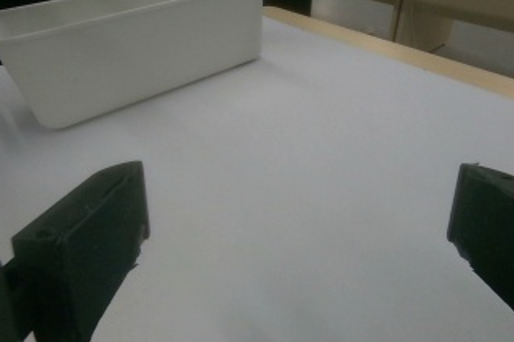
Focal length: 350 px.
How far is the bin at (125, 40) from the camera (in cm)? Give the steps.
Real size ≈ 25.8 cm
Edges: (10, 73), (262, 19)
Apparent size = sqrt((262 - 10)^2 + (73 - 19)^2) = 258 px
Distance = focal length * real size / apparent size = 350 * 25.8 / 258 = 35.0 cm
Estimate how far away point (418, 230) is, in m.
0.23
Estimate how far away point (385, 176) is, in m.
0.27
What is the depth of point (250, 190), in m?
0.26
